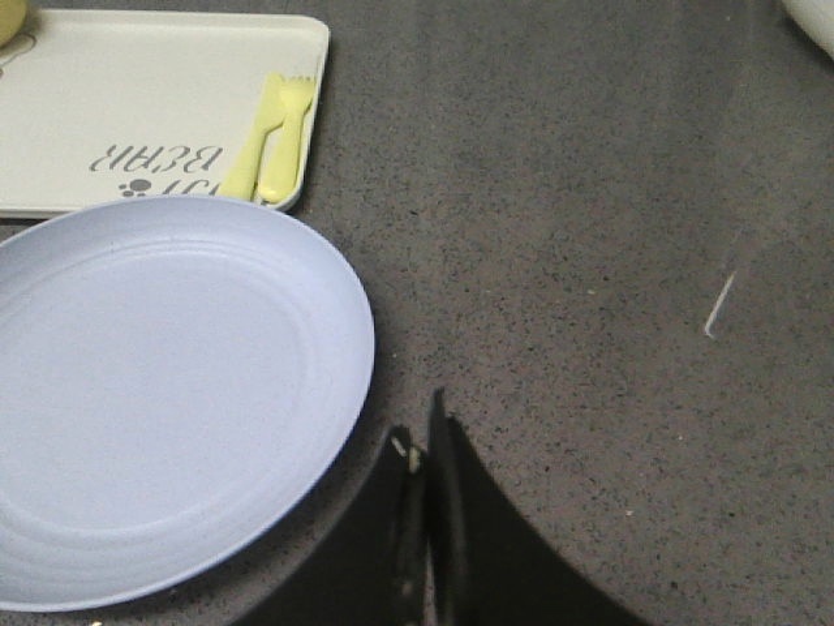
Left or right: which way must the jaws travel to line up with the plate at (186, 335)?
Left
What depth does the camera see the plate at (186, 335) at? In cm, please. Roughly is fine. Spell it out.
Thirty-four centimetres
